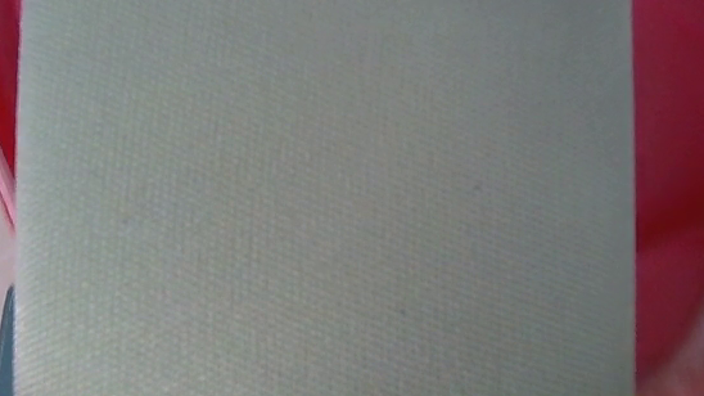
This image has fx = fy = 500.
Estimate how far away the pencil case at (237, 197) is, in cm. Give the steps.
Real size ≈ 7.0 cm
Edge pixels: (18, 197), (633, 197)
Apparent size = 633 - 18 = 615 px
Depth = focal length · real size / apparent size = 500 · 7.0 / 615 = 5.7 cm
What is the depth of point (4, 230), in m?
0.27
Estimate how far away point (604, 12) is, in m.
0.06
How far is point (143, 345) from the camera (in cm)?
5.4
